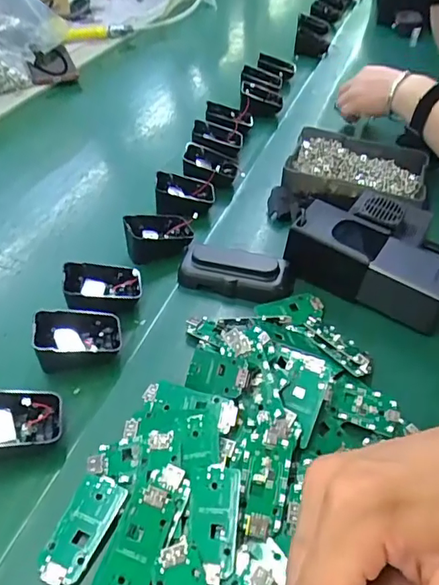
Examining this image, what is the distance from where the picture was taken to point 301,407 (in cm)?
36.4

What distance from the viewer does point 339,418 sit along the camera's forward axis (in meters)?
0.379

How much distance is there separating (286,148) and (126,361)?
43.6 centimetres

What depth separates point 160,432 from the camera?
0.354 meters

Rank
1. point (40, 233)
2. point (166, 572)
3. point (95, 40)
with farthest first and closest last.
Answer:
point (95, 40)
point (40, 233)
point (166, 572)

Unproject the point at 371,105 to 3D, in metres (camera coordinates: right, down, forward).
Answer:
(0.217, -0.266, 0.690)

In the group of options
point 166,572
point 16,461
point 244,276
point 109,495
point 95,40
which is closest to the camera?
point 166,572

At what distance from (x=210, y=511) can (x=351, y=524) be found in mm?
159

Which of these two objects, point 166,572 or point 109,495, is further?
point 109,495

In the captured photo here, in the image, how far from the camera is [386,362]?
1.384ft

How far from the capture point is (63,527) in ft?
1.049

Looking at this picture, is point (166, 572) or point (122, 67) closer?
point (166, 572)

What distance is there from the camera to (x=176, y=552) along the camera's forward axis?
11.90 inches

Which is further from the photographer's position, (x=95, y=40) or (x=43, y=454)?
(x=95, y=40)

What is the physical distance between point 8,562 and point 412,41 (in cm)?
117.9

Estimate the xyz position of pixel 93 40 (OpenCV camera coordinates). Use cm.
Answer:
(-26.7, -53.5, 104.4)

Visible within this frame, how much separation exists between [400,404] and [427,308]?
9.6 centimetres

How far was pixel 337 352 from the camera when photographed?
415mm

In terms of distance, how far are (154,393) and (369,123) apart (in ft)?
1.823

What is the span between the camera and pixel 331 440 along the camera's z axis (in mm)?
364

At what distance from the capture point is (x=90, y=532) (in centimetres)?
31.9

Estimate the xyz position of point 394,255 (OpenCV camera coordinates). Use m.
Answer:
(0.160, -0.034, 0.450)

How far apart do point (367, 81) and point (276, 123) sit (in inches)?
6.07
